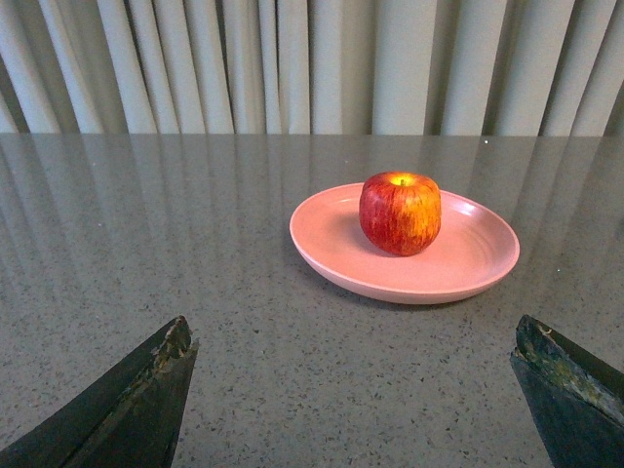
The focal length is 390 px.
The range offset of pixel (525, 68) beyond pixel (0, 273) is 33.2 centimeters.
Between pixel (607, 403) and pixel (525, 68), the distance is 73.3 centimeters.
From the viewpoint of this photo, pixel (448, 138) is 69.3 centimeters away.
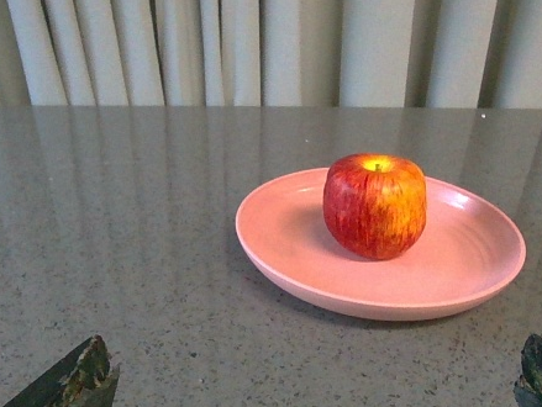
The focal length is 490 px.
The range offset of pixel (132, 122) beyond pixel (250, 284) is 32.0 centimeters.
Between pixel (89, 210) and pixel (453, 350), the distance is 30.6 centimeters.
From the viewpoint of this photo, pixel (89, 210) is 41.7 centimeters away.
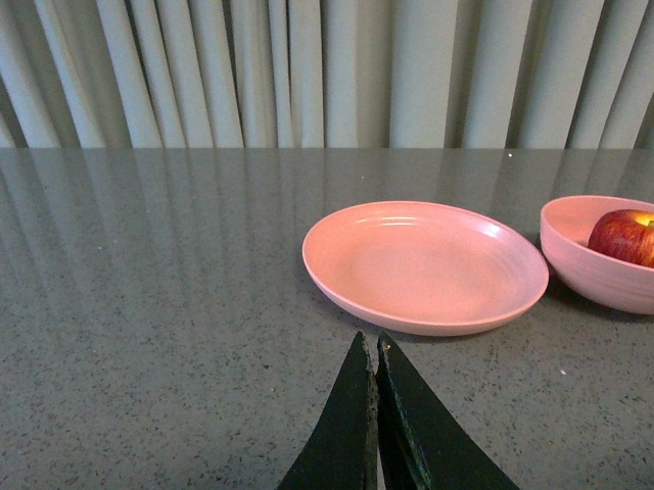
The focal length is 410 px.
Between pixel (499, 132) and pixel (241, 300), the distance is 58.5 centimeters.
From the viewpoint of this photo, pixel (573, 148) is 72.2 centimeters away.
